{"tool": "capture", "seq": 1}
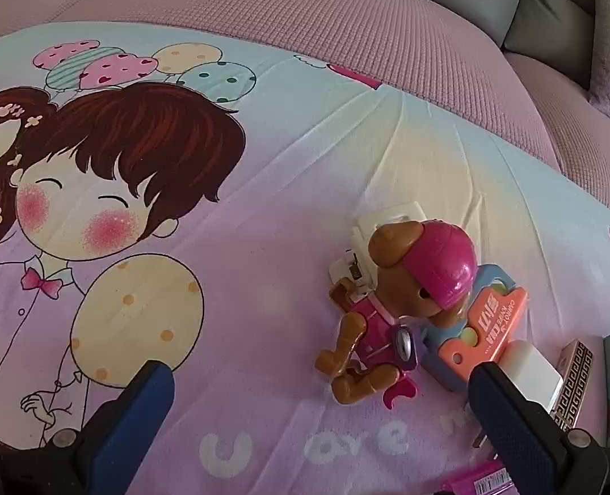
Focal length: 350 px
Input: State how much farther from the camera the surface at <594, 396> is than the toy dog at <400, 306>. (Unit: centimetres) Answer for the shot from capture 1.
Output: around 3.5 cm
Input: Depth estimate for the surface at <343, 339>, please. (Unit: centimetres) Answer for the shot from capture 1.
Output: around 12.9 cm
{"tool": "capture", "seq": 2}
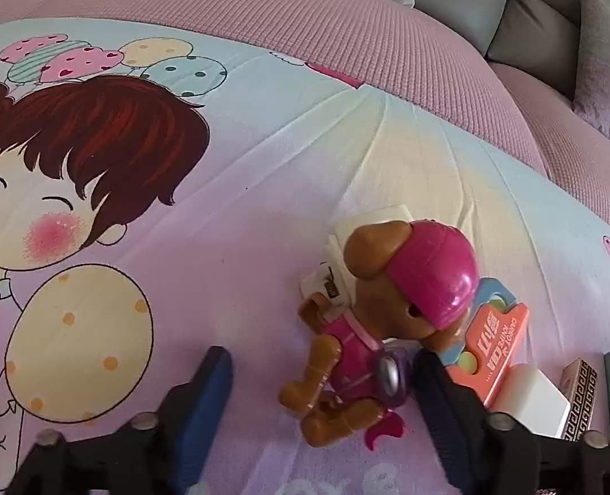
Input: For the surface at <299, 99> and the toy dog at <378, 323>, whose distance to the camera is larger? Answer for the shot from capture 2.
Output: the surface at <299, 99>
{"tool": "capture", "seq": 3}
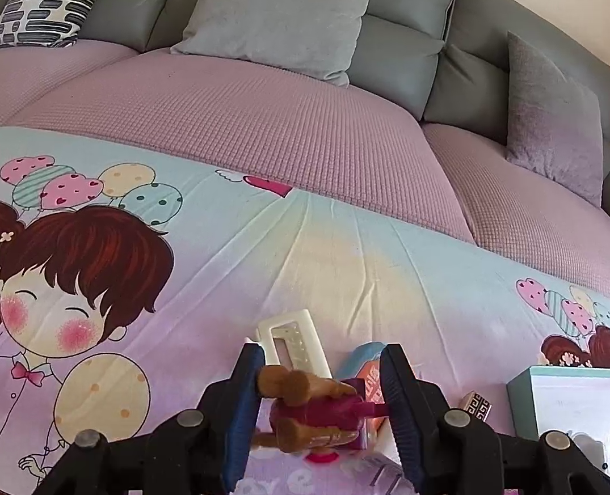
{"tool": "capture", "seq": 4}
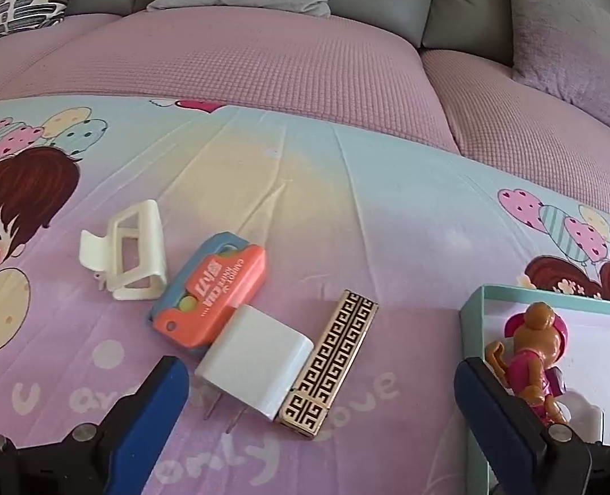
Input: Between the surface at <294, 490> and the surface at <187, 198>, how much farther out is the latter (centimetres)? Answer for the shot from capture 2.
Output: around 5.1 cm
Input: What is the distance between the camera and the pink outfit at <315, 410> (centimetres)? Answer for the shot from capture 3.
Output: around 10.1 cm
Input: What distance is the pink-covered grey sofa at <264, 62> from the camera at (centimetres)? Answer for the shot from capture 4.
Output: around 41.0 cm
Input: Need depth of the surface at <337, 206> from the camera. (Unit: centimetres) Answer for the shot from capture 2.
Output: around 17.1 cm
